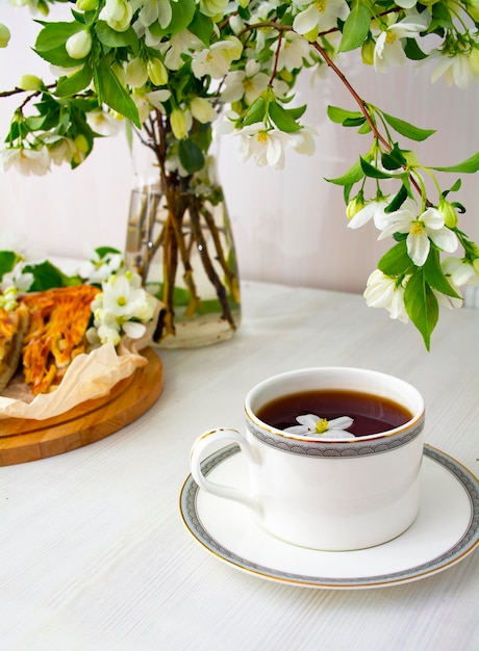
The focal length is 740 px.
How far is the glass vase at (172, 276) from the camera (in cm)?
83.6
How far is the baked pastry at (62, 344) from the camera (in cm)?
77.9
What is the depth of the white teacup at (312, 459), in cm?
45.6
